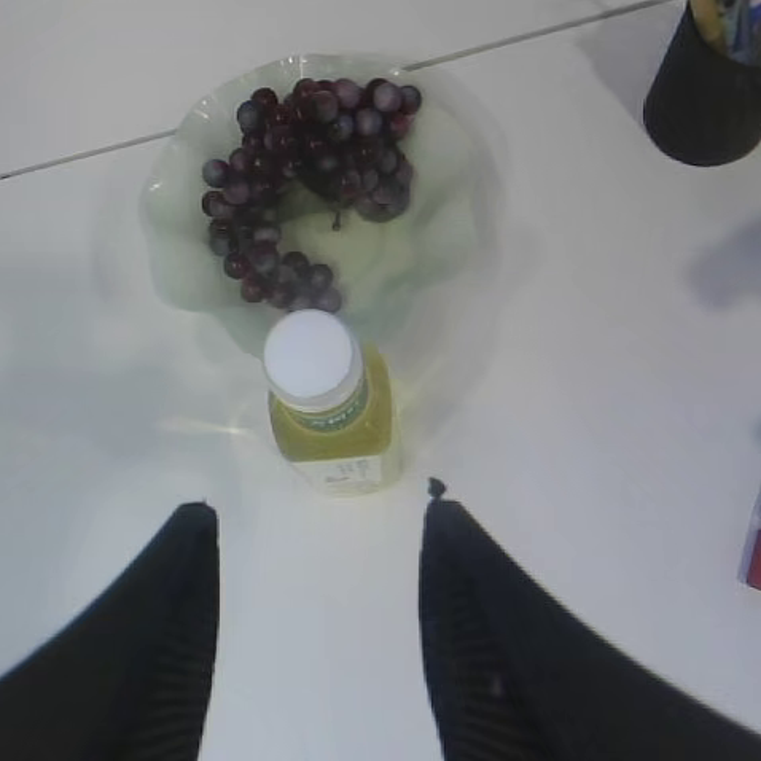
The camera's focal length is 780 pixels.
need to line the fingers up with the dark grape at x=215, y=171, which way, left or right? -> left
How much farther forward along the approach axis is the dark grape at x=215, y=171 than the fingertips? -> ~42.8 cm
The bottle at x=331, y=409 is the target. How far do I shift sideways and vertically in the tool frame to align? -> 0.8 cm right / 6.9 cm down
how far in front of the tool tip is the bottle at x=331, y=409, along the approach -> ~19.9 cm
